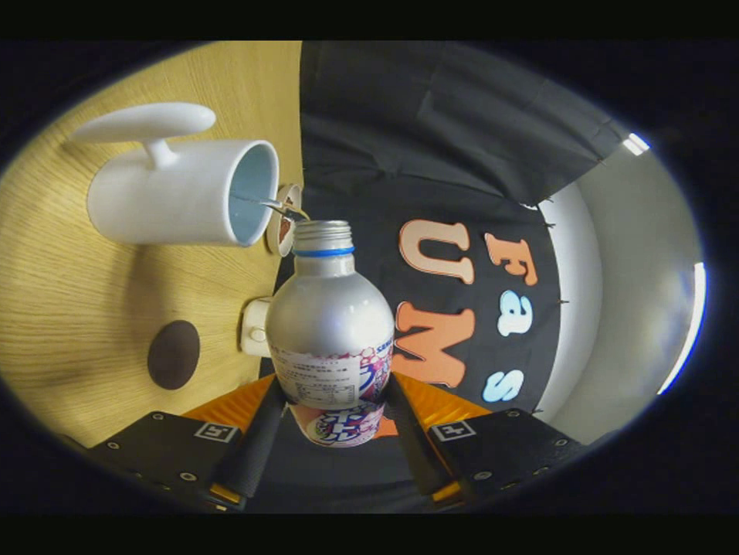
Depth of the spot at (216, 403) from the viewer? 88 mm
Compare the depth of the dark brown round coaster at (173, 353) and the white cup at (175, 197); which is closer to the camera? the white cup
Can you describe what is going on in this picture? A two-fingered gripper is holding a metal bottle, with liquid coming from its mouth towards a white cup with a handle. A wood-grain table fills one side of the view, and a black cloth backdrop with colourful letters is behind it. The fisheye view looks turned sideways.
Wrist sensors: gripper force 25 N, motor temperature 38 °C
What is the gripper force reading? 25 N
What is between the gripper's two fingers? A silver metal bottle
how far behind the spot at (252, 272), depth-wise, is the spot at (405, 352)? 362 mm
How far into the scene is the silver bottle at (329, 316), counting from the camera? 100 mm
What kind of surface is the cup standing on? A light wood-grain table
